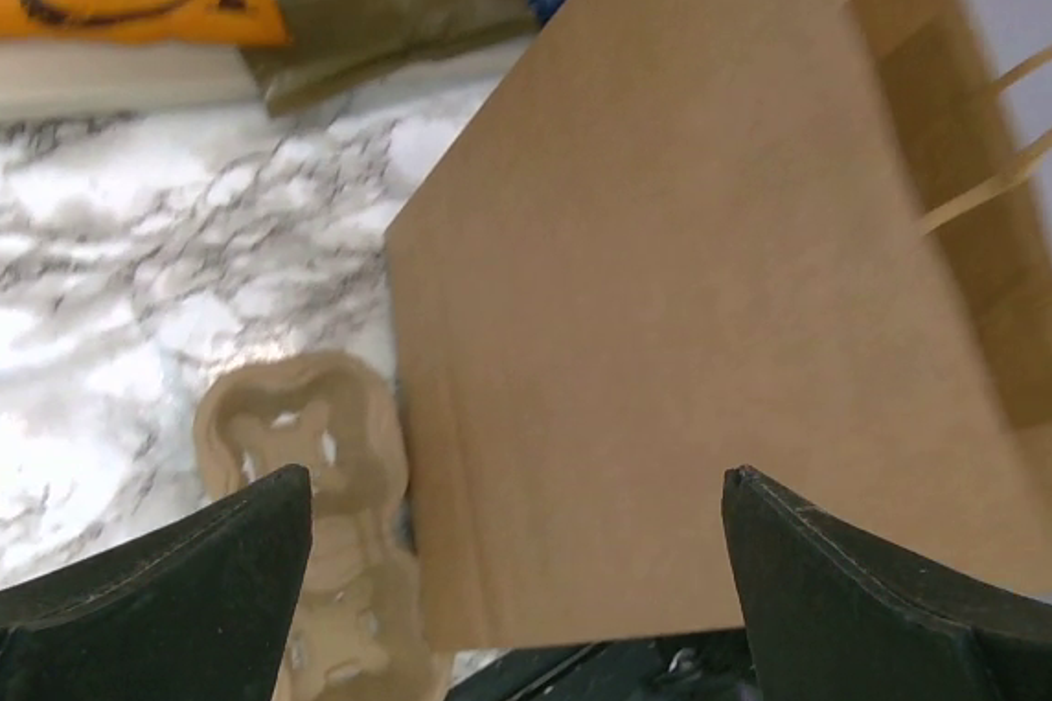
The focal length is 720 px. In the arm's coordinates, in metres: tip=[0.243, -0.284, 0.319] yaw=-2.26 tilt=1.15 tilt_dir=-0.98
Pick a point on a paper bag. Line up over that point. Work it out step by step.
Paper bag: at (675, 267)
Where the gripper would land: (246, 509)
Gap right in the image ≈ 0.083 m
Gap up in the image ≈ 0.075 m
Image right, in the arm's axes = (cos(yaw), sin(yaw)) = (cos(-2.26), sin(-2.26)) = (-0.636, -0.772)
Image up, in the arm's axes = (-sin(yaw), cos(yaw)) = (0.772, -0.636)
Move = gap right × image right + gap up × image up = 0.083 × (-0.636, -0.772) + 0.075 × (0.772, -0.636) = (0.005, -0.112) m
Target = tip + move = (0.243, -0.284) + (0.005, -0.112) = (0.248, -0.396) m
Distance to move = √(0.005² + (-0.112)²) = 0.112 m
Lined up before the move (within 0.02 m)? 0.112 ≥ 0.02, so no
